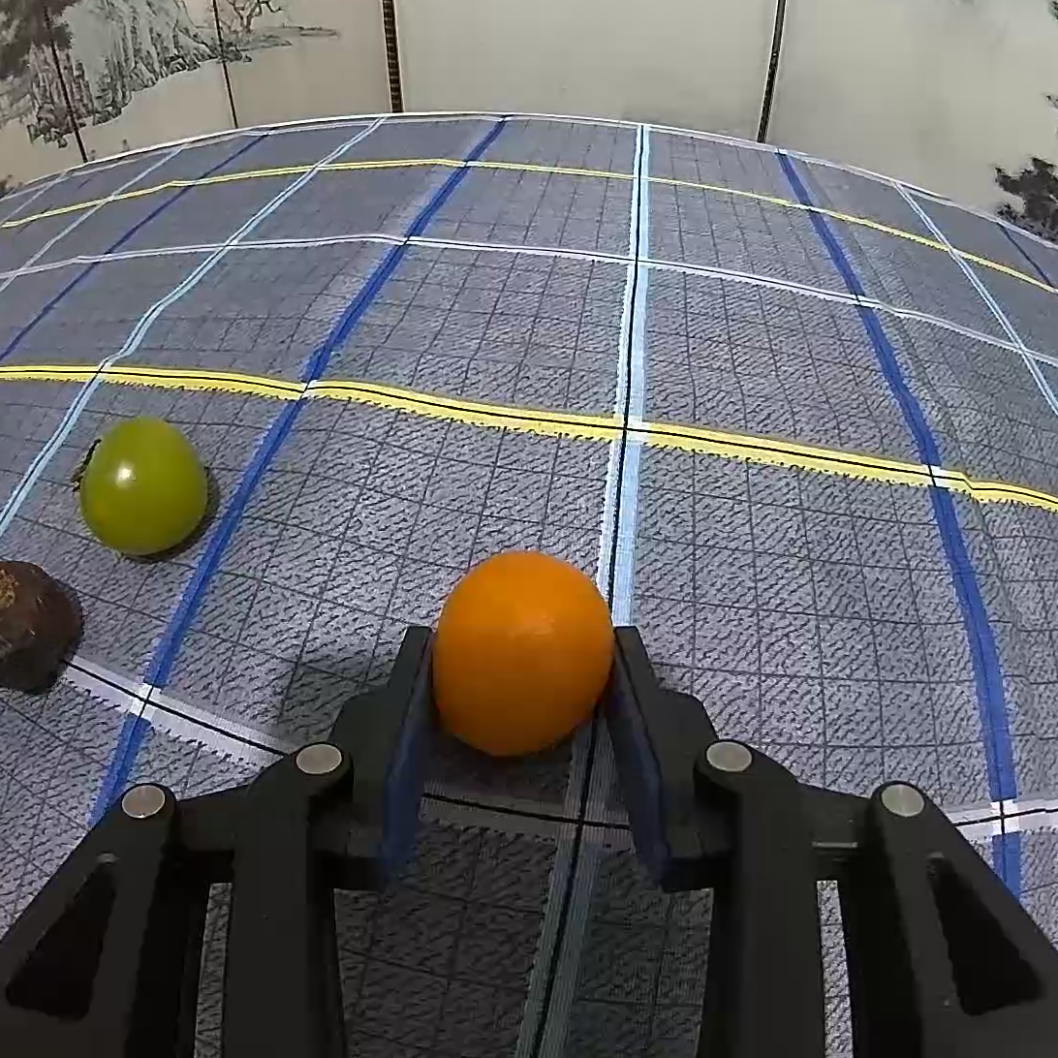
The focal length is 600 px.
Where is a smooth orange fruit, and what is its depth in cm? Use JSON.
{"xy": [525, 637], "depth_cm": 9.7}
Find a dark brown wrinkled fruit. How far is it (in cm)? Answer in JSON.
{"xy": [15, 623], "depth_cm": 10.7}
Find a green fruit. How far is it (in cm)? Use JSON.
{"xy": [143, 479], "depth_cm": 12.8}
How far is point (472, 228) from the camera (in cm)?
25.9
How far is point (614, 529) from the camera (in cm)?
15.0
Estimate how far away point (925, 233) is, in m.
0.292
